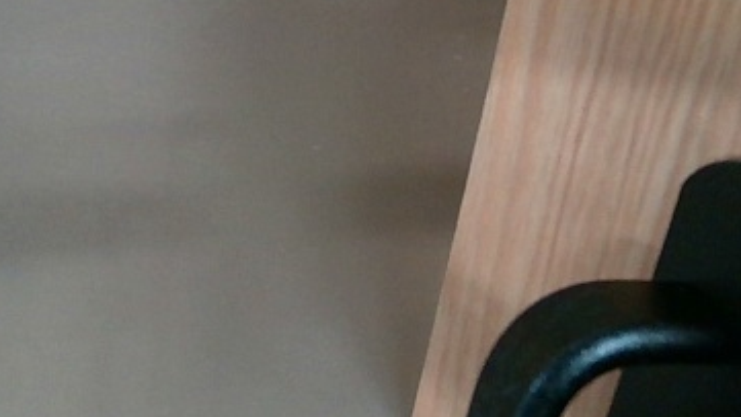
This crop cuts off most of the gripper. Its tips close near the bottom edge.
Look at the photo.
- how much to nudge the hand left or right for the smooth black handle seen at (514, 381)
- right by 5.0 centimetres
